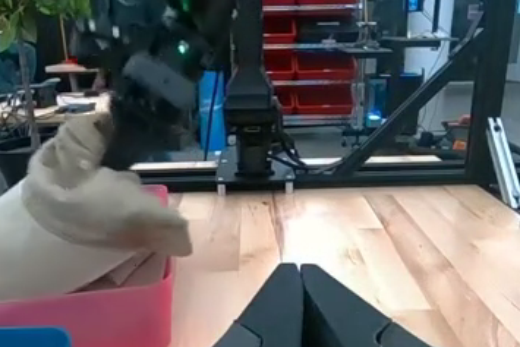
Operator: left or right: which way must the cream hat shift to be centred horizontally in the frame?
Robot: right
Operator: How do I get the cream hat at x=63, y=224 to the location of the pink bin at x=101, y=315? Answer in camera directions: left/right, up/down, forward/back. [m] No need to be exact.
Robot: 0.03 metres right, then 0.07 metres down, then 0.00 metres back
